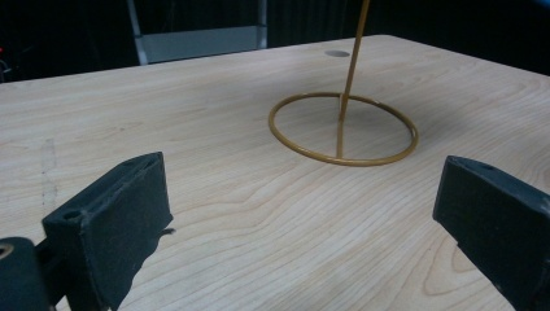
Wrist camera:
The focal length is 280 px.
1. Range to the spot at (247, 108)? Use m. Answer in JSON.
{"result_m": 0.341}
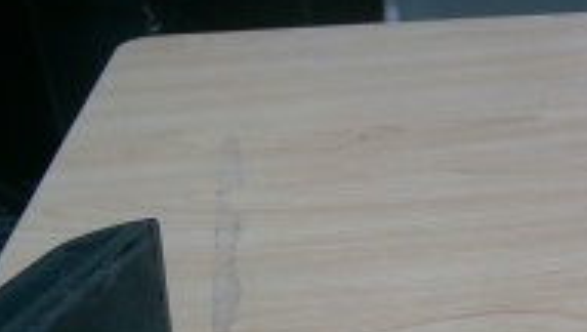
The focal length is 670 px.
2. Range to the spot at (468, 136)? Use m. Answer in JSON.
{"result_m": 0.324}
